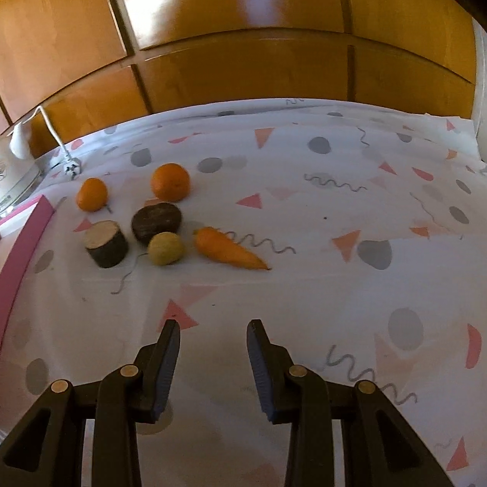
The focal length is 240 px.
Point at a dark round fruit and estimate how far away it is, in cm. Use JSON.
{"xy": [157, 221], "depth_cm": 18.3}
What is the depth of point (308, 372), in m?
0.074
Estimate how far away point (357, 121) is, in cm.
27.8
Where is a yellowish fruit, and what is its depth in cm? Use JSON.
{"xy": [166, 248], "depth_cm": 16.7}
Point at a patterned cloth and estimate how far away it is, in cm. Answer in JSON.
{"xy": [372, 225], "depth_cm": 16.4}
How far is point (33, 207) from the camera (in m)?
0.265
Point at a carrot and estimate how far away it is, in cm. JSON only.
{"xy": [228, 250], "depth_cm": 16.4}
